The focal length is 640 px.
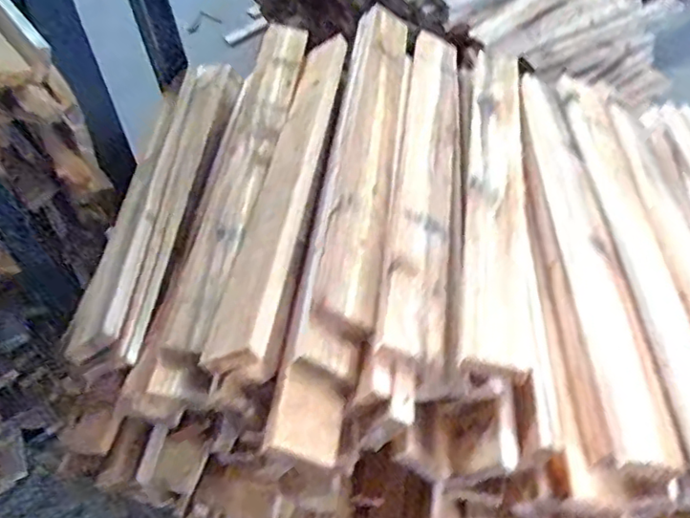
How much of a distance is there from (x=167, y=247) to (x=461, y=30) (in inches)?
40.38

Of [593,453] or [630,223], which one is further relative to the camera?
[630,223]

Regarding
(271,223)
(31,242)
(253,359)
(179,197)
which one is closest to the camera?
(253,359)

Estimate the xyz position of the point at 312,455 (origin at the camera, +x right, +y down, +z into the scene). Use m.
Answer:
(-0.023, 0.138, 0.448)

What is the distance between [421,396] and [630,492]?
0.170 m

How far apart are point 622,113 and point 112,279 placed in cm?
62.4

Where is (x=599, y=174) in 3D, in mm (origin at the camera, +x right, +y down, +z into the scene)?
(279, -93, 696)

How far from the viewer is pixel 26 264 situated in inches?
31.39

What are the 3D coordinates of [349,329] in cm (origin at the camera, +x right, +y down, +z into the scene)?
(0.3, 5.5, 49.4)

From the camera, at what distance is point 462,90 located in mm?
787

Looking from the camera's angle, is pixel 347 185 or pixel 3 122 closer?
pixel 347 185

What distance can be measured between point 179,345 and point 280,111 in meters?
0.321

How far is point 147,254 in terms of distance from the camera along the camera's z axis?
0.569 m

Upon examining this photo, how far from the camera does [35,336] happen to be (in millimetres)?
882

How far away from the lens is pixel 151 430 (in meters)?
0.564

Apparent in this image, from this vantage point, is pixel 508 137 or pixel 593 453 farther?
pixel 508 137

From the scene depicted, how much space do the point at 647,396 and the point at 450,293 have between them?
0.183 metres

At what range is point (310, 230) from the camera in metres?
0.590

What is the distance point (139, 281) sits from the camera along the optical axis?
54.7 cm

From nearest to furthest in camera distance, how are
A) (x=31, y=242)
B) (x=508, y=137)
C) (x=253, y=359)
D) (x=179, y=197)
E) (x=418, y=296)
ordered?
(x=253, y=359) → (x=418, y=296) → (x=179, y=197) → (x=508, y=137) → (x=31, y=242)

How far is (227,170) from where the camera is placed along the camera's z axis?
65.6 centimetres

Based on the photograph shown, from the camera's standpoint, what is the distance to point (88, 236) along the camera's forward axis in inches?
32.97

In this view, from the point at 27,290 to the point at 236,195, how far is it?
373 mm
